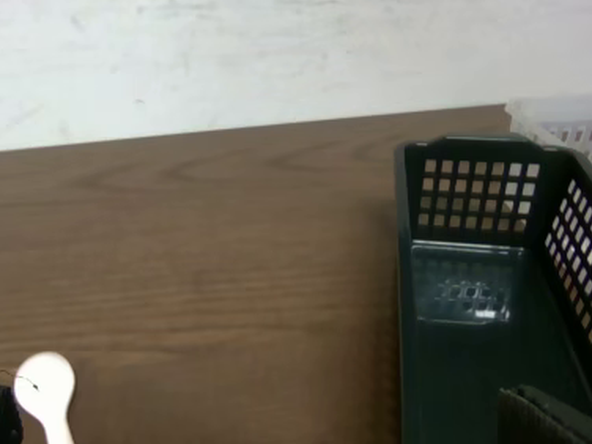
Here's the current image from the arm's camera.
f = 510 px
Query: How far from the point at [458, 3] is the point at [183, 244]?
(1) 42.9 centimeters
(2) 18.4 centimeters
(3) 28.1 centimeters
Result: 1
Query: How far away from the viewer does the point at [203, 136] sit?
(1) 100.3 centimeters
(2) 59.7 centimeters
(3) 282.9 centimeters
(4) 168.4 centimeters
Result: 2
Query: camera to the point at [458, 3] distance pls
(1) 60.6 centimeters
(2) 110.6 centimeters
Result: 1
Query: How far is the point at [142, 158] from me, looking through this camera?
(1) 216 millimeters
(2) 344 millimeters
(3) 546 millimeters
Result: 3
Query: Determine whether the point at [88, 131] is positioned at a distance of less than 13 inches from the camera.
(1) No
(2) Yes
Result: 1
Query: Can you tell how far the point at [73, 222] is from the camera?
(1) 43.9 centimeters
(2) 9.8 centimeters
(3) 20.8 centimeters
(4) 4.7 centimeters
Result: 1
